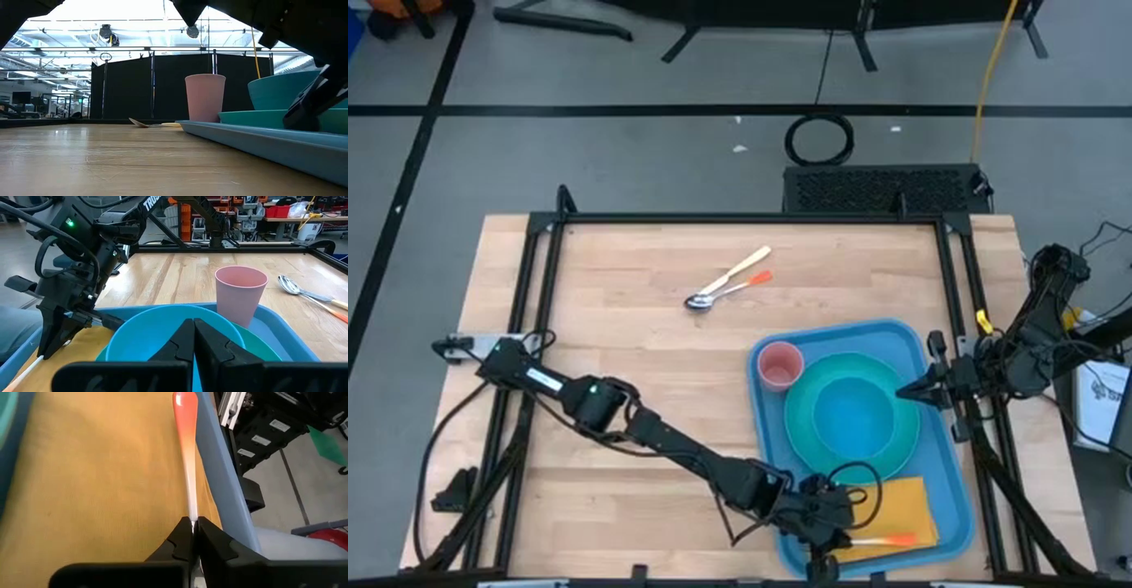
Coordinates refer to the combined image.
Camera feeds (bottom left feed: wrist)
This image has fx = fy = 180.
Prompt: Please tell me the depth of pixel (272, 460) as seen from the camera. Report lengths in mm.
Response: 1910 mm, roughly.

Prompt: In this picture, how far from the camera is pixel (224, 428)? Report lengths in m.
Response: It's 0.219 m away.

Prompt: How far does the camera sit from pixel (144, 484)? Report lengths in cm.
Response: Maybe 12.5 cm.

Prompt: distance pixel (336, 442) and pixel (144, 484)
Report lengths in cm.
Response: Best guess: 430.8 cm.

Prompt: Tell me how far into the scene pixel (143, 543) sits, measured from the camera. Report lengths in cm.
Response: 10.7 cm.

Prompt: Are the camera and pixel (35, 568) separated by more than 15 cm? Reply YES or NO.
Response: NO

